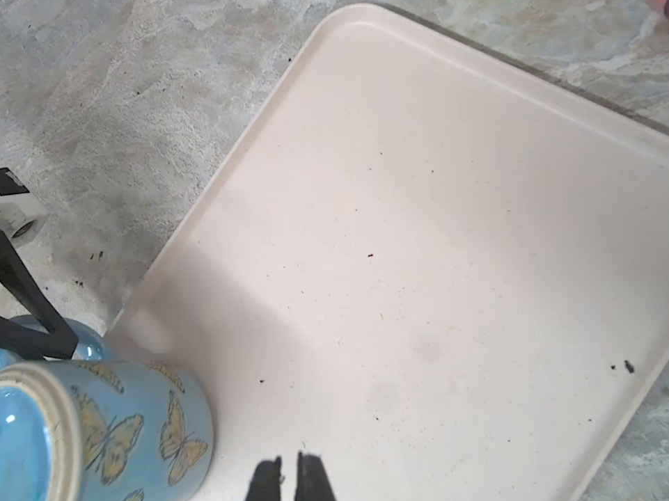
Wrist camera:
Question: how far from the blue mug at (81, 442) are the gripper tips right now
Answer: I'd put it at 14.1 centimeters.

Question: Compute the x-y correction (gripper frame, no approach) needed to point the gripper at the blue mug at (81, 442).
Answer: Go 8.5 centimeters left and 8.2 centimeters down.

